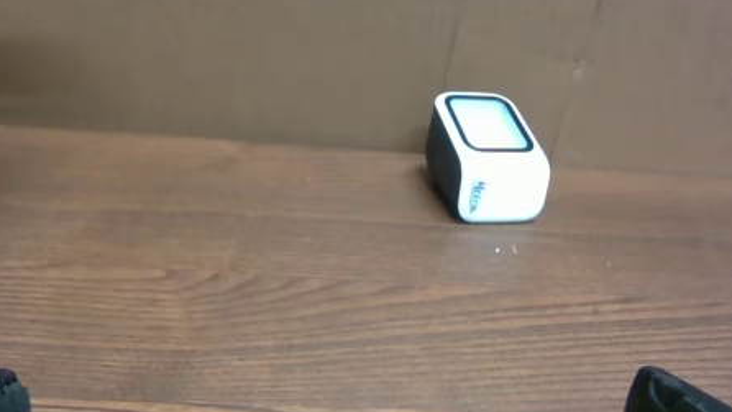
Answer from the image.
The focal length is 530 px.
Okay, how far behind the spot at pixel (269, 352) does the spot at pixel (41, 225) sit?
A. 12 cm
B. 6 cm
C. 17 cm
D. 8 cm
D
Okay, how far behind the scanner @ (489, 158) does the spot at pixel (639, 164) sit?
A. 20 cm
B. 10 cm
A
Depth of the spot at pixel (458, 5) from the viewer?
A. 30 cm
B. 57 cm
B
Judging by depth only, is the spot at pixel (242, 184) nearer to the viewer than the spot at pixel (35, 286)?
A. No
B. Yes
A
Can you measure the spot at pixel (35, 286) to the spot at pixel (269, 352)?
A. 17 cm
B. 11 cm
A
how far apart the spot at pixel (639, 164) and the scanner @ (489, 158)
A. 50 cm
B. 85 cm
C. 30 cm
C
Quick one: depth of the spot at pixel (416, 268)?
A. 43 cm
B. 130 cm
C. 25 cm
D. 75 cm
A
